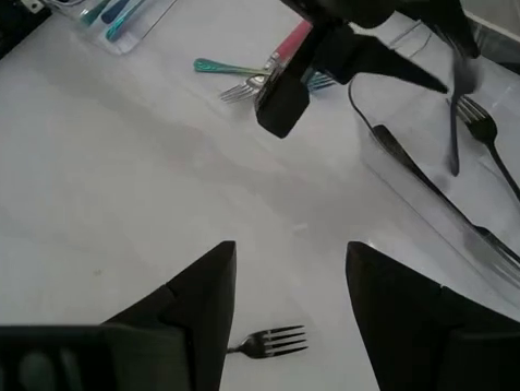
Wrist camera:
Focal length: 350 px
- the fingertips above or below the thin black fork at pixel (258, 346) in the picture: above
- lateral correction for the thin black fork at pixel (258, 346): left
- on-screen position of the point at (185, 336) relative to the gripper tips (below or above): below
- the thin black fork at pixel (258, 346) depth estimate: 35cm
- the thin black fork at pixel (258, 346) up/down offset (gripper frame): down by 21cm
